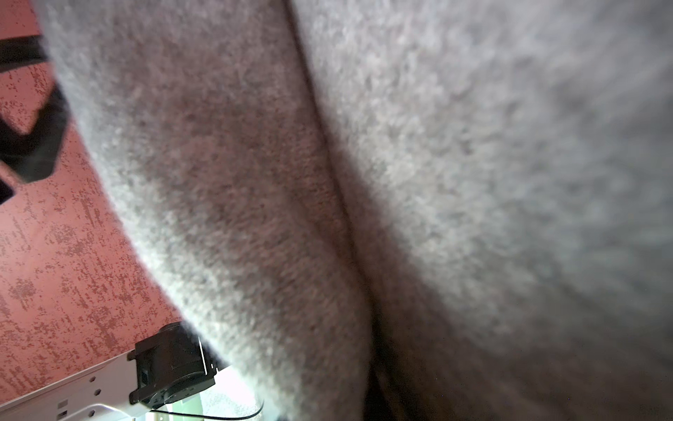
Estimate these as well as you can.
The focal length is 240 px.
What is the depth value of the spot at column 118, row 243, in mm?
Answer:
Depth: 534 mm.
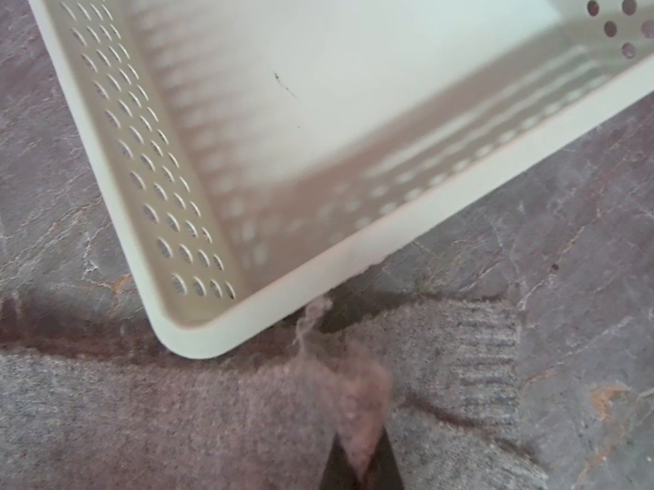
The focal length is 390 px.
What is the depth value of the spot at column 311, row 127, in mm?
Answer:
Depth: 228 mm.
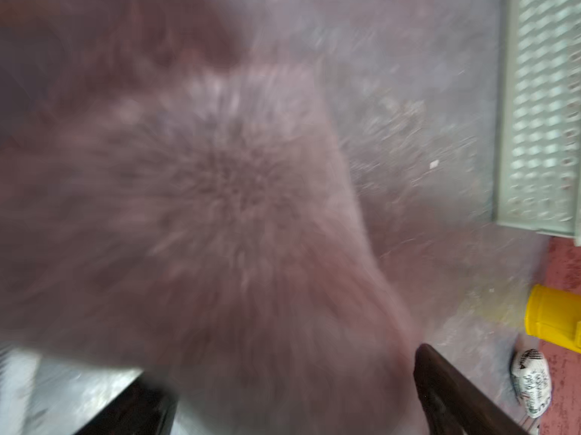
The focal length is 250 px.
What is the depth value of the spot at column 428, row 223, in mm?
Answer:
Depth: 253 mm.
